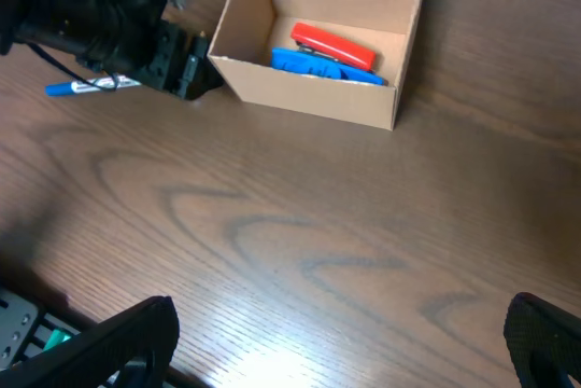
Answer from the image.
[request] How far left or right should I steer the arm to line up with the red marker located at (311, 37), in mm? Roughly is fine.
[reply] 33 millimeters left
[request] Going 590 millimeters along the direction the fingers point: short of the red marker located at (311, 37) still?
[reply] No
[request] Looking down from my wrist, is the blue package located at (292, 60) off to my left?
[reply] Yes
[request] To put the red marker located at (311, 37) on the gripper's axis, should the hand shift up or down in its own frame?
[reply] Up
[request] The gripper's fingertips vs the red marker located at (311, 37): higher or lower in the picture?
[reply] Lower
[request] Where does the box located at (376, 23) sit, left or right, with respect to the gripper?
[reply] Right
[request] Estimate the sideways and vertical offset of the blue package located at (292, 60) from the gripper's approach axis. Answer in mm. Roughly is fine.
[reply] 57 millimeters left and 42 millimeters up
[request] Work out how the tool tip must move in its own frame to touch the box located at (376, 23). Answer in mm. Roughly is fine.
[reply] 44 millimeters right, 83 millimeters up and 402 millimeters forward
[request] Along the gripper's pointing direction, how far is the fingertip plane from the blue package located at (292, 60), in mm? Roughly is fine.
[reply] 365 millimeters
